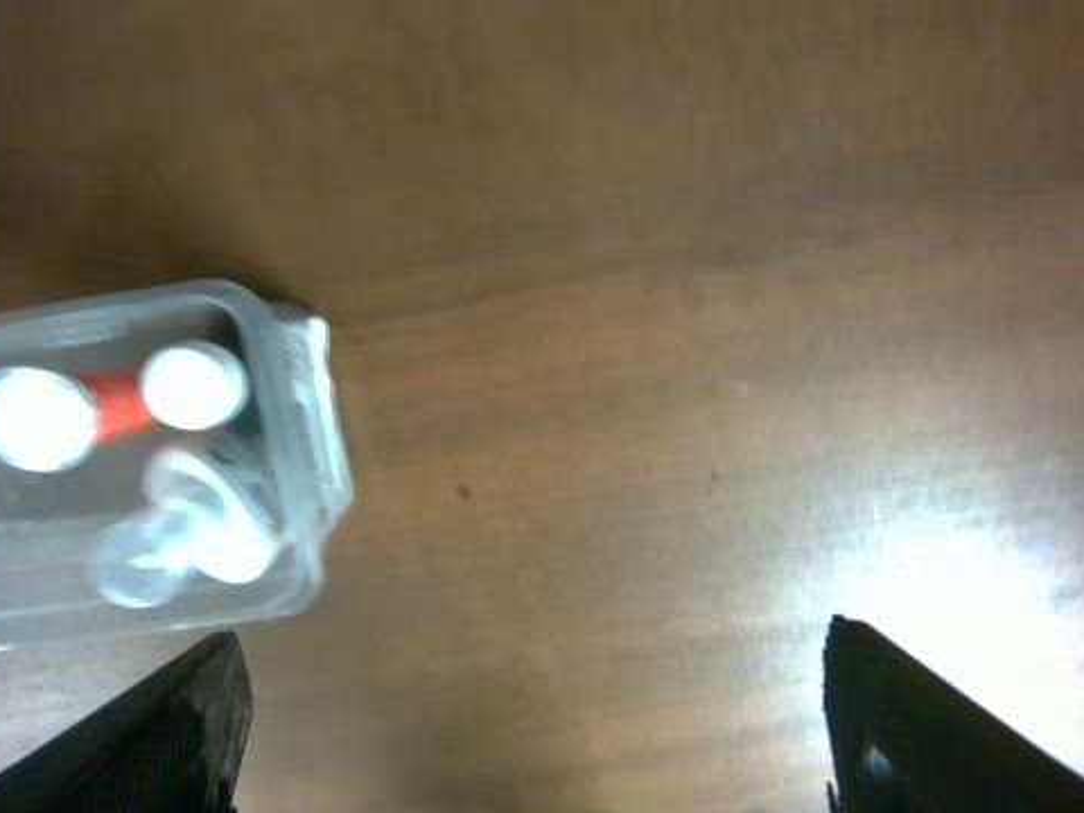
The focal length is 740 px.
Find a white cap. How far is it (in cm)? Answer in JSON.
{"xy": [193, 373], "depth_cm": 25.8}
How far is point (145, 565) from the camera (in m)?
0.243
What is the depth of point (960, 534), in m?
0.365
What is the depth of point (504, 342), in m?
0.364
